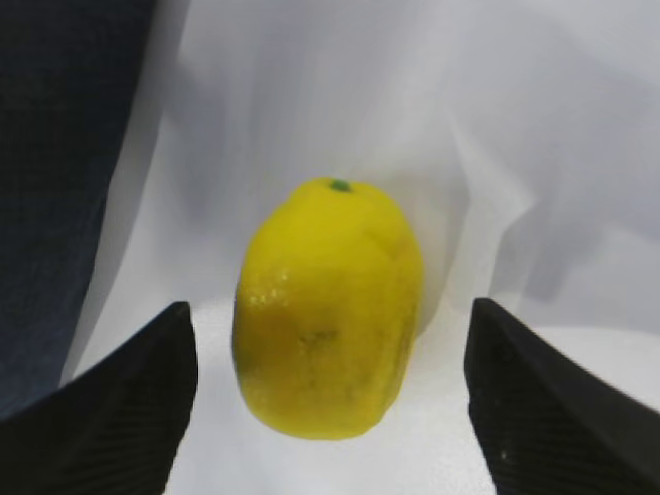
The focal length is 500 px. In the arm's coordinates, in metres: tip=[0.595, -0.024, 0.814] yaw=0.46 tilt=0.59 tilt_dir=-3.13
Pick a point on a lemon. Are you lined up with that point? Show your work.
Lemon: pixel (329, 308)
Where the gripper would land: (327, 335)
Error right in the image ≈ 0.005 m
Error up in the image ≈ 0.011 m
Image right, in the arm's axes = (cos(yaw), sin(yaw)) = (cos(0.46), sin(0.46)) = (0.896, 0.444)
Image up, in the arm's axes = (-sin(yaw), cos(yaw)) = (-0.444, 0.896)
Move = error right × image right + error up × image up = 0.005 × (0.896, 0.444) + 0.011 × (-0.444, 0.896) = (0.000, 0.012) m
New position = tip + move = (0.595, -0.024) + (0.000, 0.012) = (0.595, -0.012) m
Length of the move = √(0.000² + 0.012²) = 0.012 m
Lined up (within 0.02 m)? 0.012 < 0.02, so yes
